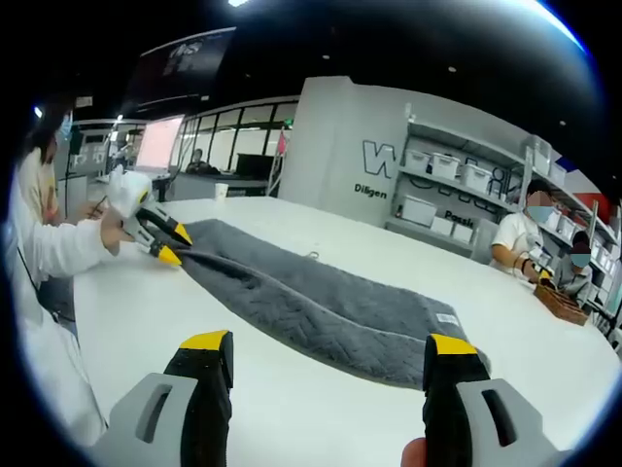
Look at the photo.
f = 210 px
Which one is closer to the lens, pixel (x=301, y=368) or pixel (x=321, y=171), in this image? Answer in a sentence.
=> In the comparison between pixel (x=301, y=368) and pixel (x=321, y=171), the closer to the camera is pixel (x=301, y=368).
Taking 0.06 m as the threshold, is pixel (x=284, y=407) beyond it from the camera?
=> yes
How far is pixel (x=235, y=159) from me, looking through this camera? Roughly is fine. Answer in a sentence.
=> The z-distance from the camera to pixel (x=235, y=159) is 4.1 m.
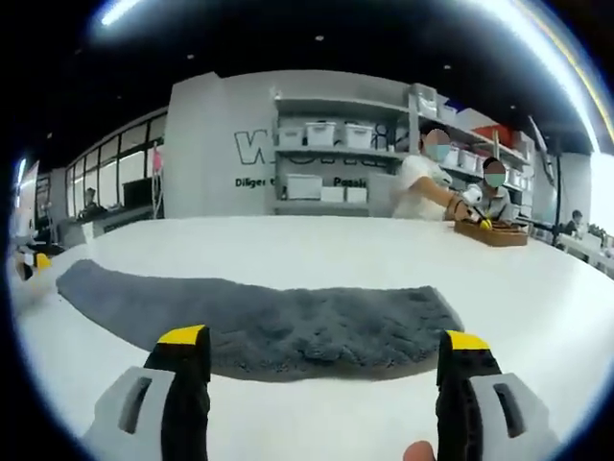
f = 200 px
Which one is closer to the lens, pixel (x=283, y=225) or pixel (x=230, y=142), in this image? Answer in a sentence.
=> In the comparison between pixel (x=283, y=225) and pixel (x=230, y=142), the closer to the camera is pixel (x=283, y=225).
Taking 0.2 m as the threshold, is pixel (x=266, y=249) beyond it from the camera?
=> yes
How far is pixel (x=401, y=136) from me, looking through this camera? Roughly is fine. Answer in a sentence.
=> The z-distance from the camera to pixel (x=401, y=136) is 2.4 m.
